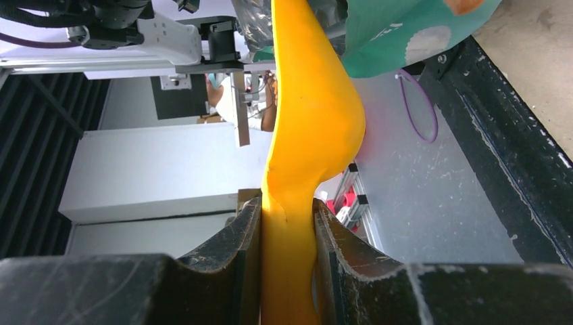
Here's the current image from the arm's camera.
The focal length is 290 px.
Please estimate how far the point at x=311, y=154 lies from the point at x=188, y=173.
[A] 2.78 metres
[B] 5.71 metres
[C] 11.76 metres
A

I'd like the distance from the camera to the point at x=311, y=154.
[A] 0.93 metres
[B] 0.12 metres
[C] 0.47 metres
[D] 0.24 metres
B

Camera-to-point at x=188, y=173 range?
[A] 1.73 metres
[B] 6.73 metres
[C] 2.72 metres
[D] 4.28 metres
C

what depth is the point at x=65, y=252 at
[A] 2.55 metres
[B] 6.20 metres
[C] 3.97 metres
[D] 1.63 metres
A

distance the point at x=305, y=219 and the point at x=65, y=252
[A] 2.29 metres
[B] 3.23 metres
B

